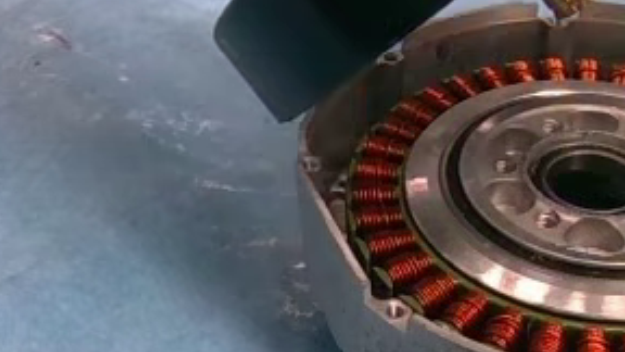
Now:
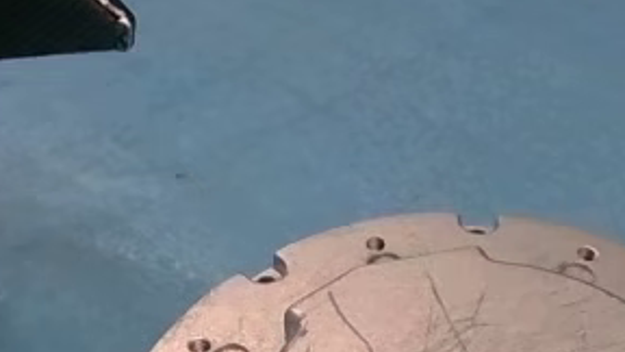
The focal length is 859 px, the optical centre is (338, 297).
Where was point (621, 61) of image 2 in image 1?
out of view
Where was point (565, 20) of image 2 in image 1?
out of view
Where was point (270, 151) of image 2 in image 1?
out of view
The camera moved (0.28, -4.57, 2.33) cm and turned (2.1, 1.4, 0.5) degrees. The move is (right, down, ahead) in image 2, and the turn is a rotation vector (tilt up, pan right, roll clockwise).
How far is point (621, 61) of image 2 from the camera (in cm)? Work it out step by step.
Match in image 1: out of view, so can't triangulate
Estimated depth ≈ 29.3 cm
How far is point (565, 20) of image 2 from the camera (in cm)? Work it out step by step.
Match in image 1: out of view, so can't triangulate
Estimated depth ≈ 31.7 cm
